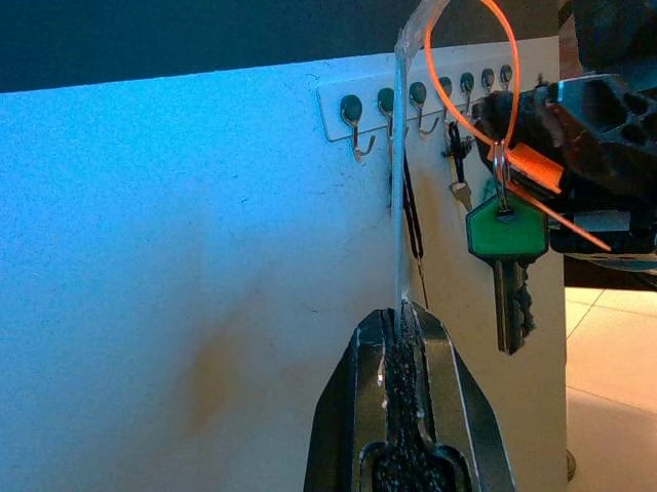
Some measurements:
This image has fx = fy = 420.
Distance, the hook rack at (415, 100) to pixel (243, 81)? 16.9 cm
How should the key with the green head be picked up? Grip it gently by its green head and keep the attached orange loop from snagging.
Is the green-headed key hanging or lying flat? It is hanging with its blade pointing down.
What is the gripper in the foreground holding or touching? Its dark jaws seem to be pinching the end of a thin, pale, translucent strip.
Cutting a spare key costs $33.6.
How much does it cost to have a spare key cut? Cutting a spare key costs $33.6.
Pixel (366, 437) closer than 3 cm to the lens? No
